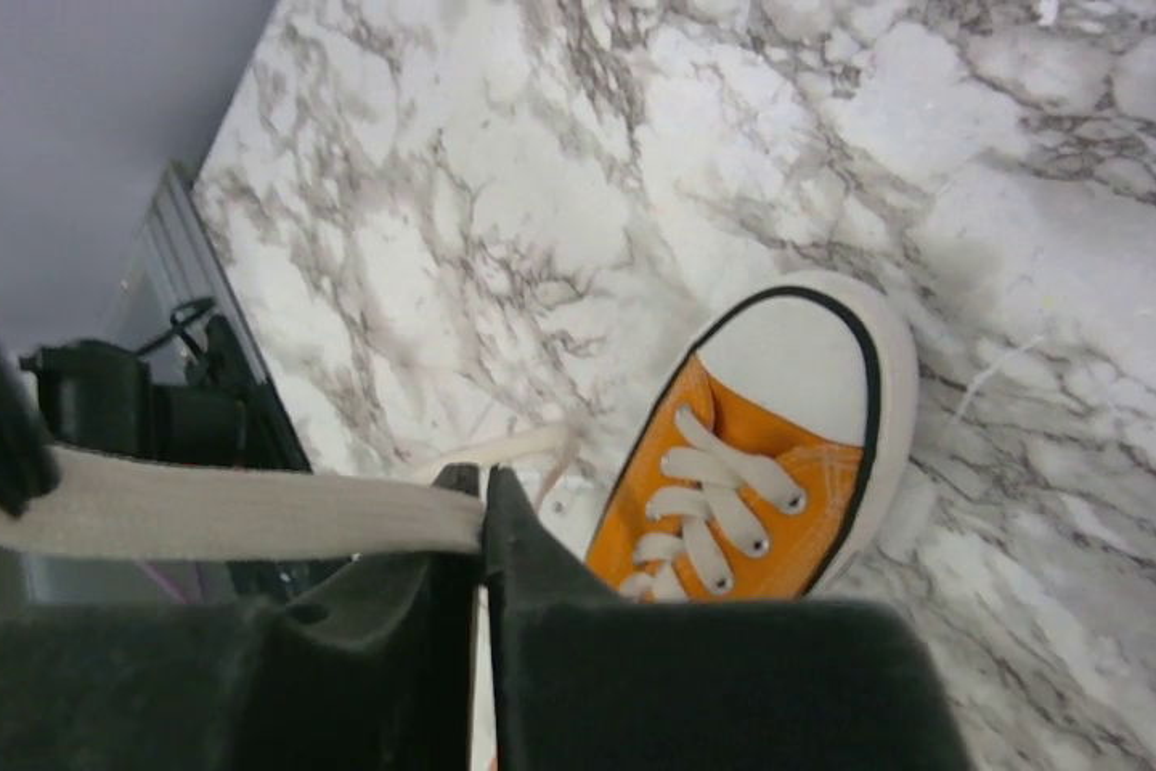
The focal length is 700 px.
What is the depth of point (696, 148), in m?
0.290
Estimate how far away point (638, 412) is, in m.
0.301
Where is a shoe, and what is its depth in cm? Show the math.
Location: (766, 458)
Edge pixels: (659, 397), (887, 511)
Apparent size = √((887 - 659)² + (511 - 397)²) = 255 px
Physical size ≈ 8.2 cm
Distance = focal length · physical size / apparent size = 700 · 8.2 / 255 = 22.5 cm
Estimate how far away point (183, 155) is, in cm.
65.1
